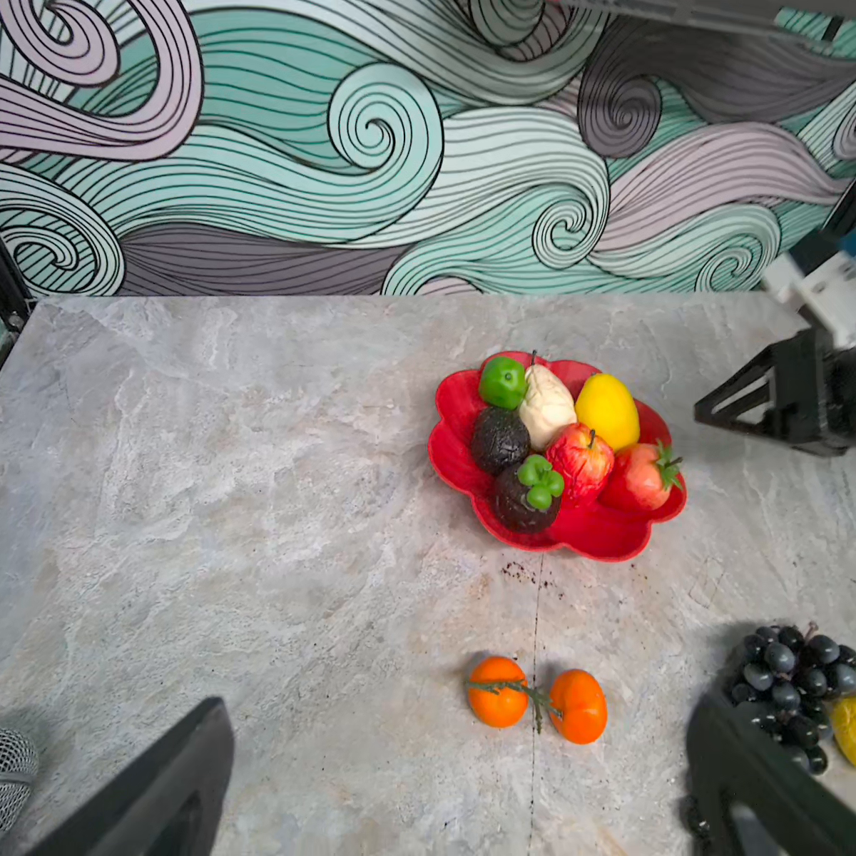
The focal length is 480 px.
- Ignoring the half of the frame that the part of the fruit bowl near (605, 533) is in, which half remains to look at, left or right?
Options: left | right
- left
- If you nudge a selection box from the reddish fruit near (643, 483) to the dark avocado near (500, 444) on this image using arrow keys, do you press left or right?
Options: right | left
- left
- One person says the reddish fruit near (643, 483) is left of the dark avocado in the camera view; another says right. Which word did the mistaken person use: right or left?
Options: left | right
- left
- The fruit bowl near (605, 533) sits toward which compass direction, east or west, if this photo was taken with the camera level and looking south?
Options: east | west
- west
